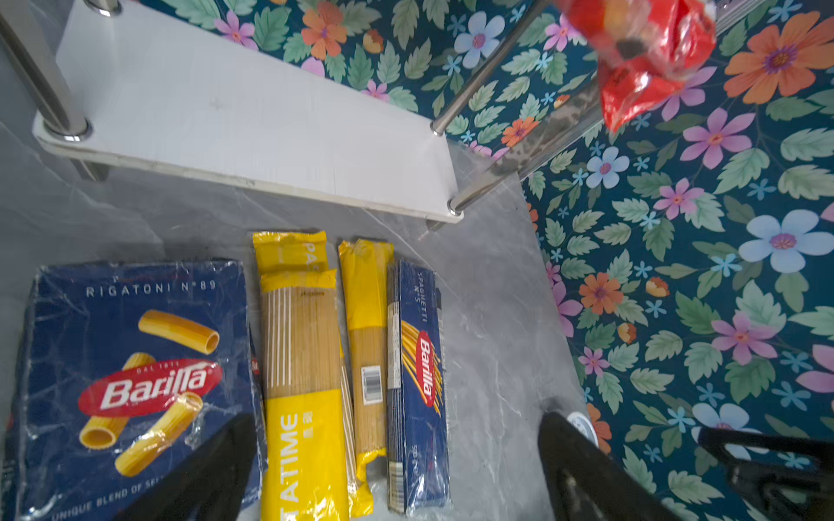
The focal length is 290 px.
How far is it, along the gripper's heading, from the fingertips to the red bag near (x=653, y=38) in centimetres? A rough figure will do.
16 cm
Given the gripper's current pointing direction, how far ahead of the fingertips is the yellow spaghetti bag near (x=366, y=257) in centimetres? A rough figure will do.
32 cm
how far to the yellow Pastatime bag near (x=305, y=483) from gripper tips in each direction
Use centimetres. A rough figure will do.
9 cm left, 21 cm down, 10 cm forward
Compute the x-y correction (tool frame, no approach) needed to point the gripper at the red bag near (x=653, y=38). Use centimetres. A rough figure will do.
16 cm right, 12 cm up
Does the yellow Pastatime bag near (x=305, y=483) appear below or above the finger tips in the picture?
below
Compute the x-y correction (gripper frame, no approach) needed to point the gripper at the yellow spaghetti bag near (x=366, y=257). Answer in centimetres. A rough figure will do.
4 cm left, 9 cm down
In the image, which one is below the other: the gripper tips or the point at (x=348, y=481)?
the point at (x=348, y=481)
